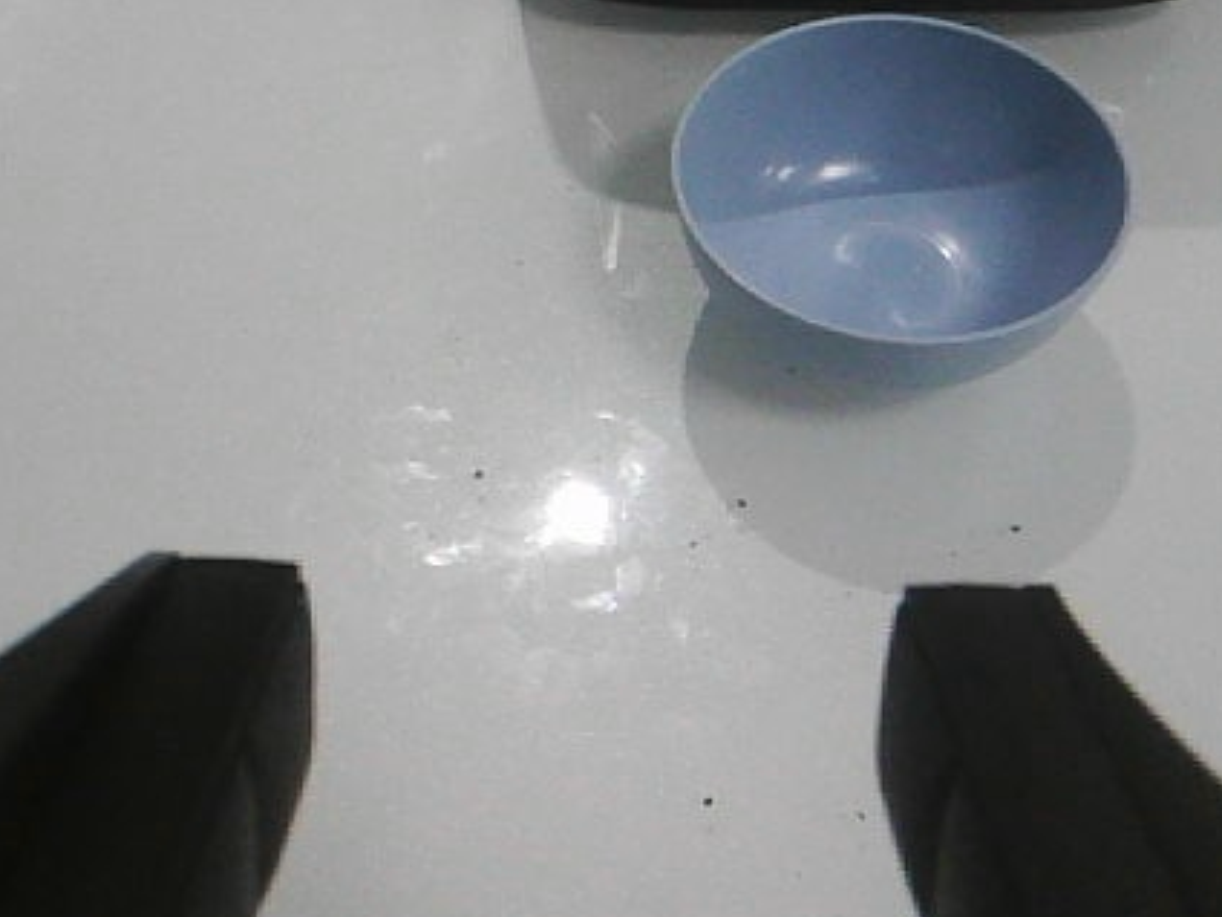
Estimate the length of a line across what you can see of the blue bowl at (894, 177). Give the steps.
True span ≈ 13.3 cm
Opposite edges: (675, 180), (1125, 180)
Span in the image = 1125 − 675 = 450 px
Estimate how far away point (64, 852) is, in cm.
8.3
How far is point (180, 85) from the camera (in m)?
0.53
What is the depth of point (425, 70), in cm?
53.2
